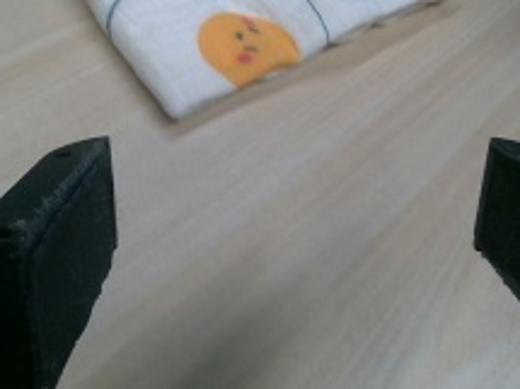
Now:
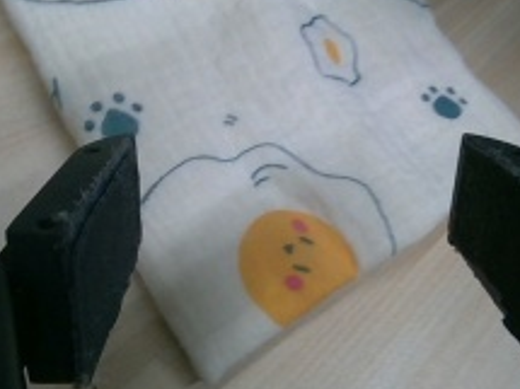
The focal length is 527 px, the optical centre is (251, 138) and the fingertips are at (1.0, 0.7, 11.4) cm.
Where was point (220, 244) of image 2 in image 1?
[183, 28]
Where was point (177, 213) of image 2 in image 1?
[148, 5]
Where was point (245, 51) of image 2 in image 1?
out of view
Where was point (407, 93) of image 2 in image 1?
out of view
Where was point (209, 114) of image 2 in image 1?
out of view
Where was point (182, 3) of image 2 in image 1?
out of view
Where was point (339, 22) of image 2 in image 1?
out of view
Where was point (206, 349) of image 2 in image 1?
[171, 88]
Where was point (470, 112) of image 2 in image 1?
out of view
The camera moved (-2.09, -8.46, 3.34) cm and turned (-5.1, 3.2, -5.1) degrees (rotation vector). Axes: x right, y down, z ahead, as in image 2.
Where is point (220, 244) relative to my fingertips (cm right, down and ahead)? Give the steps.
Same point in image 1: (183, 28)
Lens distortion: small
Without the rotation = (183, 28) rotated by (5.1, -3.2, 5.1) degrees = (163, -30)
Disparity in y = -30 − 244 = -274 px
Pixels from centre = -30 − 138 = -168 px
Depth = (focal length × move down − pixels from centre × move ahead) / disparity = (527 × (-8.46) − (-168) × 3.34) / (-274) = (-4458.42 − (-561.12)) / (-274) = -3897.3 / (-274) = 14.2 cm
Right of the camera = (x − centre x) × depth / focal length = (220 − 251) × 14.2 / 527 = -0.8 cm
Down from the camera = (y − centre y) × depth / focal length = (244 − 138) × 14.2 / 527 = 2.9 cm
From the fingertips = (right, down, depth) − fingertips = (-0.8, 2.9, 14.2) − (1.0, 0.7, 11.4) = (-1.8, 2.2, 2.8) cm
Would closing now pinch that exact spot? no
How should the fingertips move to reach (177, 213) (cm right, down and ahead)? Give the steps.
Same point in image 1: (148, 5)
Lens distortion: small
Without the rotation = (148, 5) rotated by (5.1, -3.2, 5.1) degrees = (129, -59)
Disparity in y = -59 − 213 = -272 px
Pixels from centre = -59 − 138 = -197 px
Depth = (focal length × move down − pixels from centre × move ahead) / disparity = (527 × (-8.46) − (-197) × 3.34) / (-272) = (-4458.42 − (-657.98)) / (-272) = -3800.44 / (-272) = 14.0 cm
Right of the camera = (x − centre x) × depth / focal length = (177 − 251) × 14.0 / 527 = -2.0 cm
Down from the camera = (y − centre y) × depth / focal length = (213 − 138) × 14.0 / 527 = 2.0 cm
From the fingertips = (right, down, depth) − fingertips = (-2.0, 2.0, 14.0) − (1.0, 0.7, 11.4) = (-3.0, 1.3, 2.6) cm
Would closing now pinch that exact spot? no
